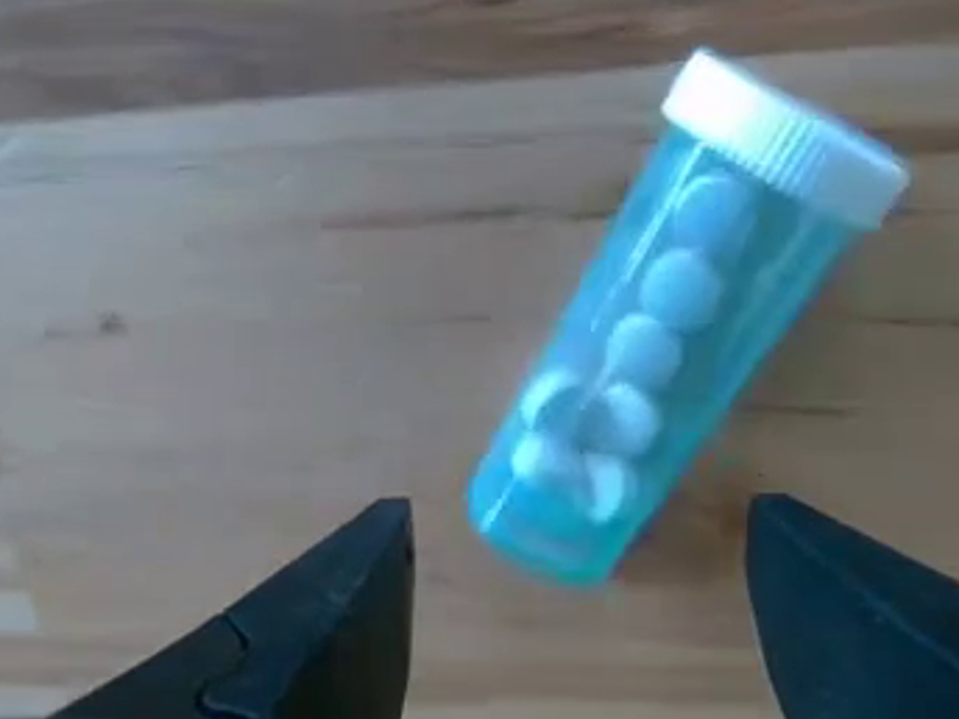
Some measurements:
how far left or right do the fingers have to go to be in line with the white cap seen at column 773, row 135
16 millimeters to the right
